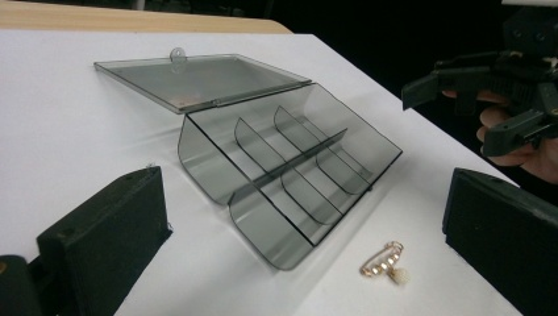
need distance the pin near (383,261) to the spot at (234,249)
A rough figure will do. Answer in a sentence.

The segment joining the pin near (383,261) and the spot at (234,249) has a length of 13 cm.

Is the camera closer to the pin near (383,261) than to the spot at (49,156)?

nope

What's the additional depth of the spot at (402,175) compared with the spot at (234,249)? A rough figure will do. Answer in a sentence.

With the spot at (234,249) set to zero depth, the spot at (402,175) sits at 16 cm.

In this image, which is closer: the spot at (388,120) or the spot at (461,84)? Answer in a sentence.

In the depth comparison of the spot at (388,120) and the spot at (461,84), the closer one is the spot at (461,84).

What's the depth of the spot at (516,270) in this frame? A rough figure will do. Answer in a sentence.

The spot at (516,270) has a depth from the camera of 6 cm.

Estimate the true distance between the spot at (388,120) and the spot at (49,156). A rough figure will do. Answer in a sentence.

Measured point to point, the spot at (388,120) and the spot at (49,156) are 42 cm apart.

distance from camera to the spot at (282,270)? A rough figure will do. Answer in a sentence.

As far as I can tell, the spot at (282,270) is 19 cm from the camera.

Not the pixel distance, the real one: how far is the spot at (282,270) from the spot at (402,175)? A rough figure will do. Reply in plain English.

Straight-line distance, the spot at (282,270) to the spot at (402,175): 22 cm.

